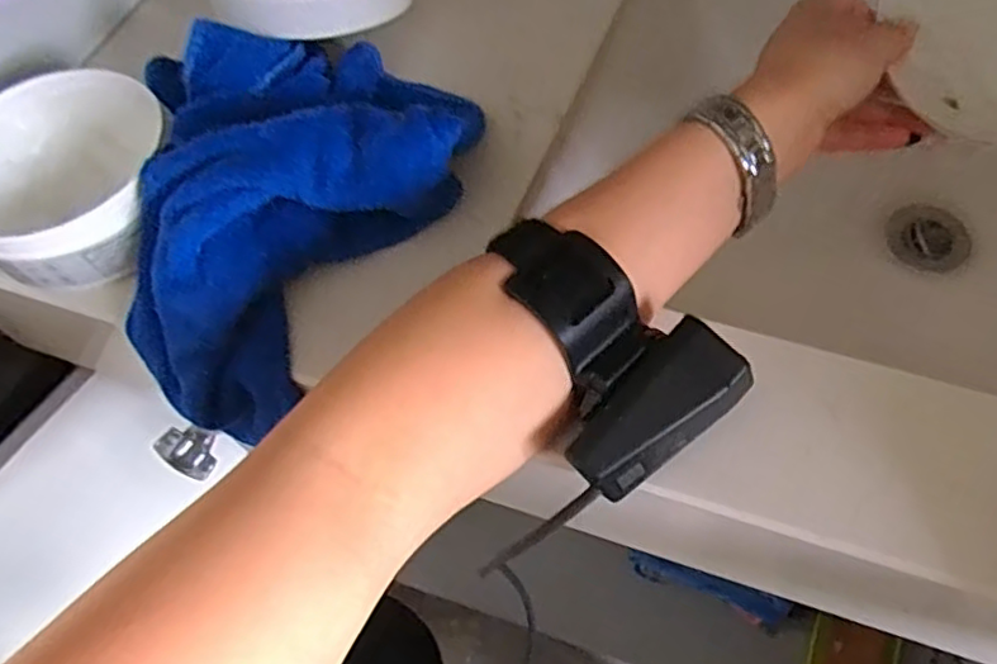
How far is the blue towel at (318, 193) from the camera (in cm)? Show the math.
Opposite edges: (246, 31), (246, 447)
Actual size ≈ 18.6 cm
Apparent size = 447 - 31 = 416 px
Focal length ≈ 740 px
Depth = focal length · actual size / apparent size = 740 · 18.6 / 416 = 33.1 cm
